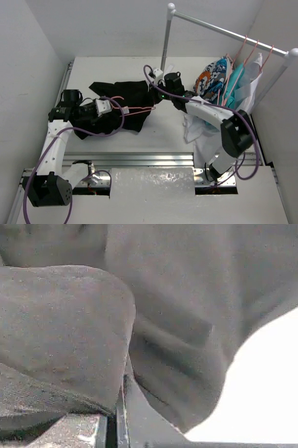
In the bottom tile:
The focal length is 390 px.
When the point at [112, 430] and the point at [138, 259] are compared by camera distance, the farther is the point at [138, 259].
When the point at [265, 335] and the point at [85, 414] are compared by camera distance, the farther is the point at [265, 335].
In camera coordinates, the point at [258, 343] has a depth of 31.3 cm.
The point at [153, 227] and the point at [265, 335] are 12.7 cm apart.
The point at [85, 414] lies at a distance from the point at [236, 237] of about 25.3 cm.
